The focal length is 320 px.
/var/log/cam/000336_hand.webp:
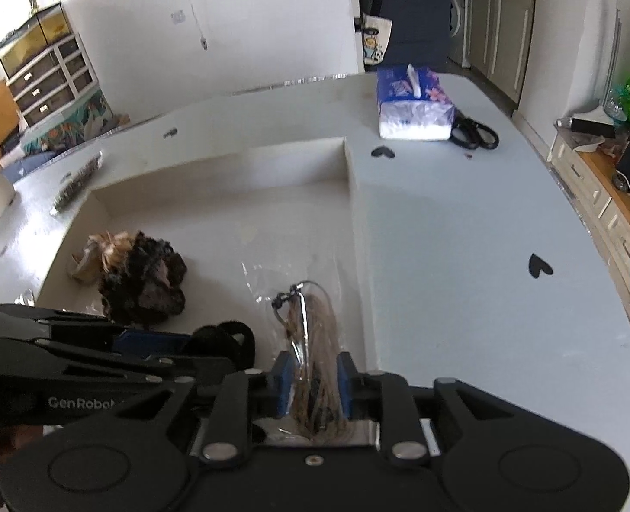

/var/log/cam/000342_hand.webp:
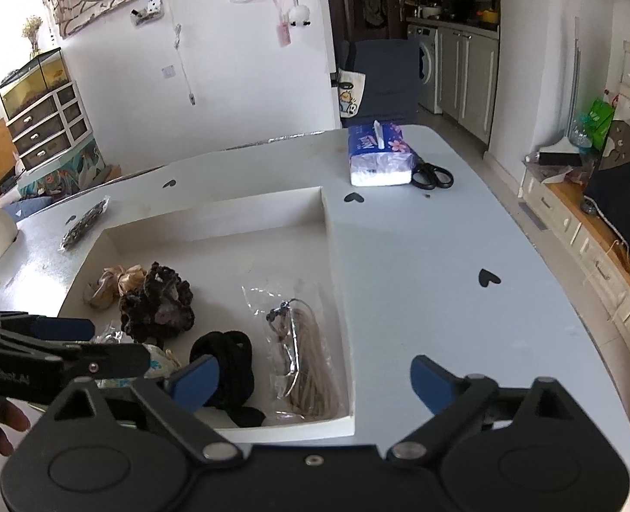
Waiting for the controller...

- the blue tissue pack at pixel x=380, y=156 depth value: 428 millimetres.
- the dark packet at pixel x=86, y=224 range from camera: 496 millimetres.
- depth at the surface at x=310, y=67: 1205 millimetres.
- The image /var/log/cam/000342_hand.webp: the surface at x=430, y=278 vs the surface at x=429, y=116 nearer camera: The surface at x=430, y=278.
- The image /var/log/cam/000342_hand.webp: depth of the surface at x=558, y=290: 285 millimetres.
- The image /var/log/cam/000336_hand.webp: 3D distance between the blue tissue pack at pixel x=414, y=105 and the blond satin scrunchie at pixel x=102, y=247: 377 millimetres.
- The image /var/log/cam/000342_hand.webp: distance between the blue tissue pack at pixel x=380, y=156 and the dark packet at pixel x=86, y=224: 531 millimetres.
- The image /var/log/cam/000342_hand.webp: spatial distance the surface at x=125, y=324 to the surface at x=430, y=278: 322 millimetres.
